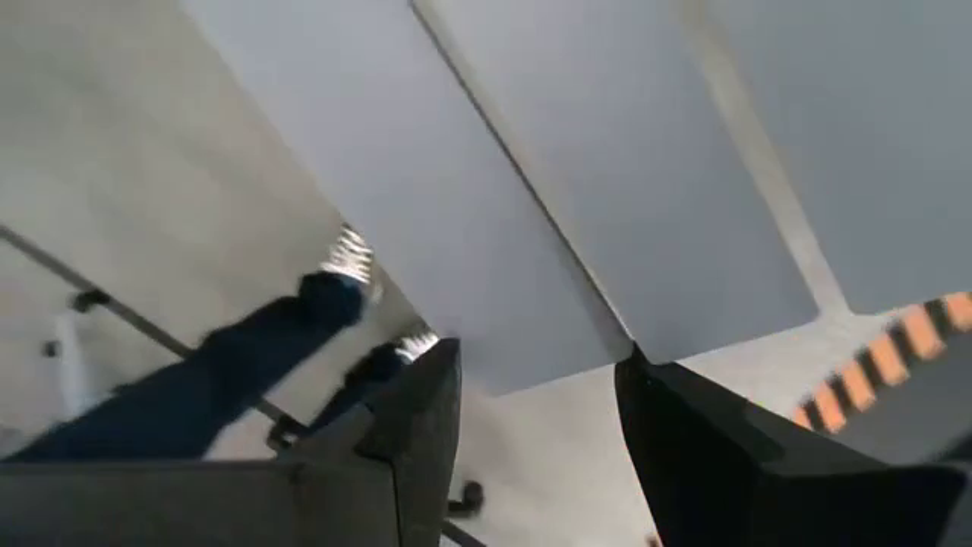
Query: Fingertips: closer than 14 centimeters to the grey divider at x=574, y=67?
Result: Yep
